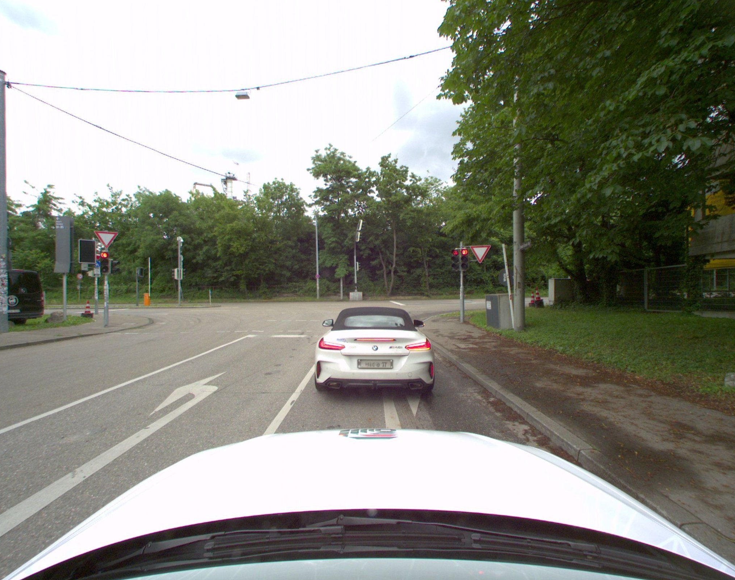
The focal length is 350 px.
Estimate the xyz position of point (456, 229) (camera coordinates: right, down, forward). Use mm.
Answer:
(4645, -3177, 18718)

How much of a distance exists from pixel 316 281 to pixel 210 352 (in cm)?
3410

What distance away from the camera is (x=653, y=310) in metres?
14.8

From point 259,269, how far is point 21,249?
29.9 metres

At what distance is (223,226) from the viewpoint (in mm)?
37893

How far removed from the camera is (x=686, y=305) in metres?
13.4

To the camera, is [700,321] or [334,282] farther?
[334,282]

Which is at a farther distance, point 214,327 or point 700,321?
point 214,327

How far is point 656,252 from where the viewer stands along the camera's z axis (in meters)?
19.9

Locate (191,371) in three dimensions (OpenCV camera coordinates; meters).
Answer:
(-3.50, 1.59, 6.86)

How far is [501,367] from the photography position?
6.72 meters

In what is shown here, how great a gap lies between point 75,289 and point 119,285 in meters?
4.57

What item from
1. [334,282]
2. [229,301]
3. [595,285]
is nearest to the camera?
[595,285]

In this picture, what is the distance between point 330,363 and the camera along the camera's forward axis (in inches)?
199

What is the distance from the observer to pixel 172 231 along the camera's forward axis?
3901cm

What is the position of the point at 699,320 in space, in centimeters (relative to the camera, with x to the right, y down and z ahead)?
(979, 88, 1052)

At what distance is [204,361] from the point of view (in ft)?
26.1

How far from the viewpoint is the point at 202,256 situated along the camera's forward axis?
128 ft

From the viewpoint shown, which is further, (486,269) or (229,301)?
(486,269)

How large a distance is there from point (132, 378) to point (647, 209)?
24208 millimetres

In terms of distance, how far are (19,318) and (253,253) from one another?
25536mm

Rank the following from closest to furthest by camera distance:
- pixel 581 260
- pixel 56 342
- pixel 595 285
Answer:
pixel 56 342, pixel 581 260, pixel 595 285

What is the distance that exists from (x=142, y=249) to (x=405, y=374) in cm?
4180
